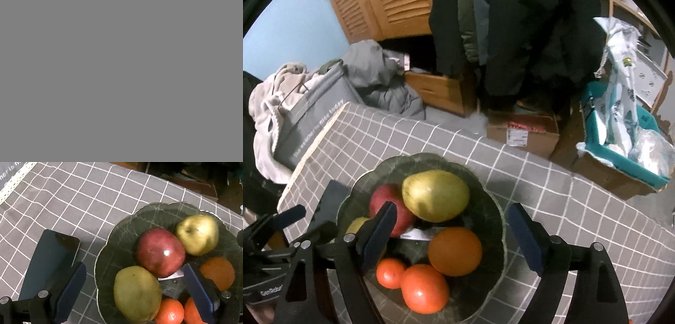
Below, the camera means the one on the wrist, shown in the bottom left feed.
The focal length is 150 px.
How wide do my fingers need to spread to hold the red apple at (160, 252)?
It measures about 7 centimeters.
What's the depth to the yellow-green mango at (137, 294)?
Somewhere near 16 centimeters.
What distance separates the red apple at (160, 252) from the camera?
I'd say 18 centimeters.
